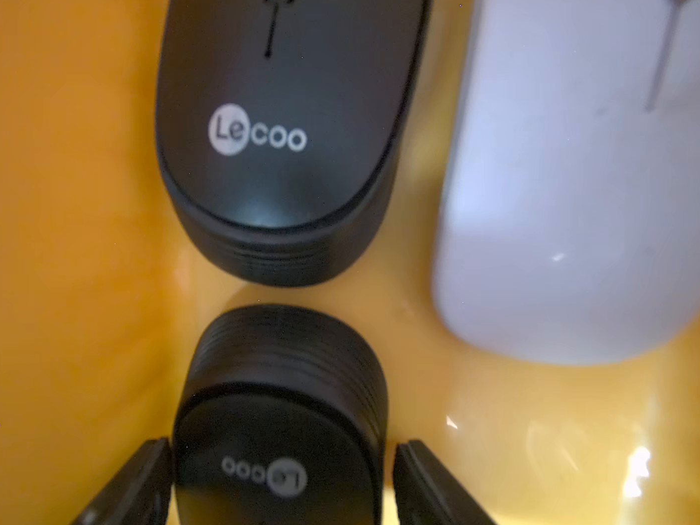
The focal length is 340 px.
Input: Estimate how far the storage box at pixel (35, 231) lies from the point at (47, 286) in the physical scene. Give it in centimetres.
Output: around 1.1 centimetres
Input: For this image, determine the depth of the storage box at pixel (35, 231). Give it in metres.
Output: around 0.058 metres
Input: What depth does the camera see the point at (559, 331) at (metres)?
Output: around 0.087 metres
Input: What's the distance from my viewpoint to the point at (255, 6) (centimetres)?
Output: around 6.8 centimetres
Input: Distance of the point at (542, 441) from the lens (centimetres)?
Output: around 10.8 centimetres
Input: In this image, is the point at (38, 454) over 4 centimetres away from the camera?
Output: yes
